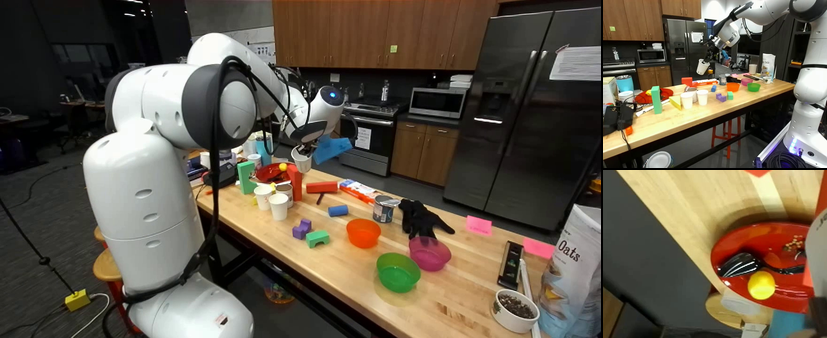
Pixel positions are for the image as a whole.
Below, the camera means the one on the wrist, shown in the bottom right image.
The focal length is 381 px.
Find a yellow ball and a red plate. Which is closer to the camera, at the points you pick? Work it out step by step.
Yellow ball: pixel (761, 285), depth ≈ 60.8 cm
Red plate: pixel (740, 237), depth ≈ 53.2 cm
Compare the depths: 53.2 < 60.8
Closer: red plate
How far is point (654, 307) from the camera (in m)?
3.36
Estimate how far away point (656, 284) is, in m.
2.92
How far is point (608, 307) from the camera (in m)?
3.20
